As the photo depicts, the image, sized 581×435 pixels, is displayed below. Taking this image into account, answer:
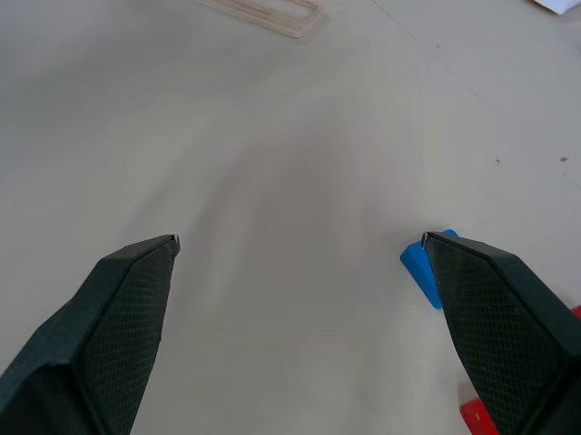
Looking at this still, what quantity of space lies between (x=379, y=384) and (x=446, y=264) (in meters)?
0.07

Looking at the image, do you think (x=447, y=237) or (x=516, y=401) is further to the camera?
(x=447, y=237)

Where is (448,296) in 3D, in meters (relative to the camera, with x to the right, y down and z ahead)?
(0.040, 0.020, 0.088)

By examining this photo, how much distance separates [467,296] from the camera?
0.08 m

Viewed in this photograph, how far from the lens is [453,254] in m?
0.09

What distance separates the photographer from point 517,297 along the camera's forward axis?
63 mm

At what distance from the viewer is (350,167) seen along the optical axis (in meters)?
0.21

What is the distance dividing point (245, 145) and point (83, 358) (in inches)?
6.36

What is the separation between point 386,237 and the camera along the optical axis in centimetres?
18.5

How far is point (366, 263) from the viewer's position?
0.574ft

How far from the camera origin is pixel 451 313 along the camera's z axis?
8.5cm

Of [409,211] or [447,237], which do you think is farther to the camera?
[409,211]

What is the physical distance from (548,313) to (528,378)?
1.2cm

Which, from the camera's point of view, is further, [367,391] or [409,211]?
[409,211]

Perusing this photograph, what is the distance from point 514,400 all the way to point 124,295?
7.4 centimetres

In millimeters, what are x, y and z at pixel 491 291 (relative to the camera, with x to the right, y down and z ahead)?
(41, 15, 70)

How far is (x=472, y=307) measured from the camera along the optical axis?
7.6 cm

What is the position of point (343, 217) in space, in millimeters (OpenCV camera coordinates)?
(31, 0, 188)

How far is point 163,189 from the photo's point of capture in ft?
0.58

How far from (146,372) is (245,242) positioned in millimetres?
95

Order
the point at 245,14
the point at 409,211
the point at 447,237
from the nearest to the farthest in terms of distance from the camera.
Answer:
the point at 447,237 → the point at 409,211 → the point at 245,14

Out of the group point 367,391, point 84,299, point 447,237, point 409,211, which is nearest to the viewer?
point 84,299

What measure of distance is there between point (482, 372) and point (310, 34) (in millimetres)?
266
